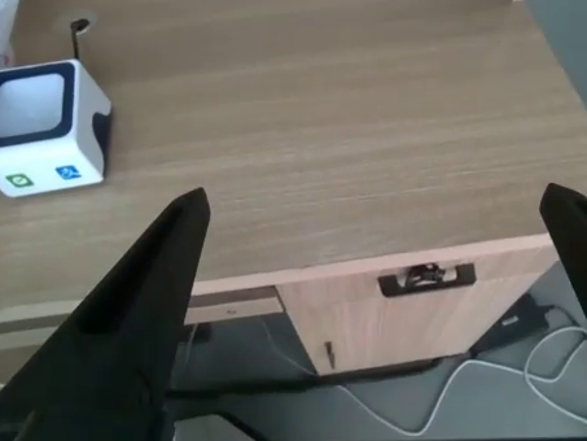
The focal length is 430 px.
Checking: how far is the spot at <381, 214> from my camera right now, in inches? Roughly 15 inches.
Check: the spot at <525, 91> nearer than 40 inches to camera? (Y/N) Y.
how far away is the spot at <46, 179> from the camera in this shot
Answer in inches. Roughly 17 inches.
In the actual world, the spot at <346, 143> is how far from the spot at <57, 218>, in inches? Roughly 11 inches.
